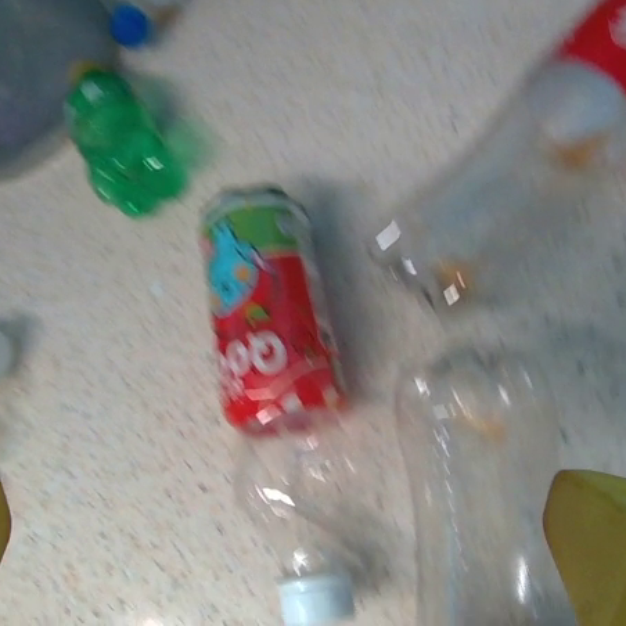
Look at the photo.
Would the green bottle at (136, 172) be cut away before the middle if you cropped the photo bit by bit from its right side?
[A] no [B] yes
[A]
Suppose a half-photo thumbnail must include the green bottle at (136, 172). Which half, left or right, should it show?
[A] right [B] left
[B]
